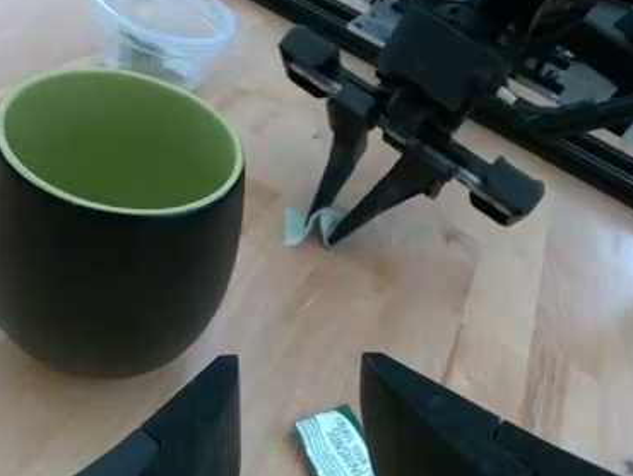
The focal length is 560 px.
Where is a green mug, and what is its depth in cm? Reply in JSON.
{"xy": [110, 189], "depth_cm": 23.9}
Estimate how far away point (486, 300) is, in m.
0.366
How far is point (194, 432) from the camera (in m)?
0.072
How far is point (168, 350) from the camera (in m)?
0.216
